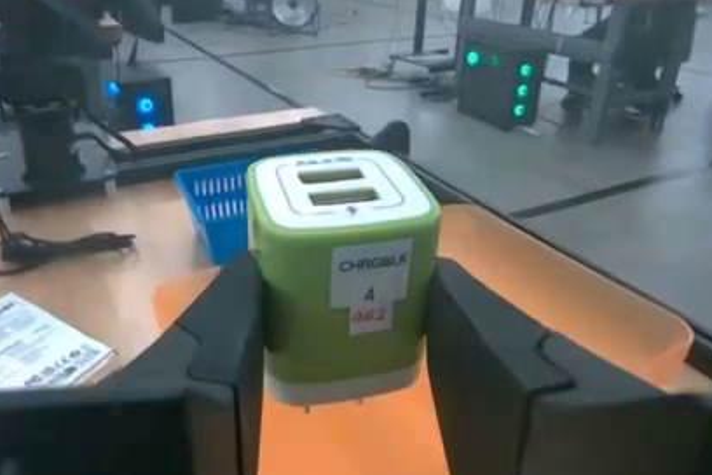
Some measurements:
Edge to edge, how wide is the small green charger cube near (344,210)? 2.9 cm
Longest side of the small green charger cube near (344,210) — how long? 4.7 cm
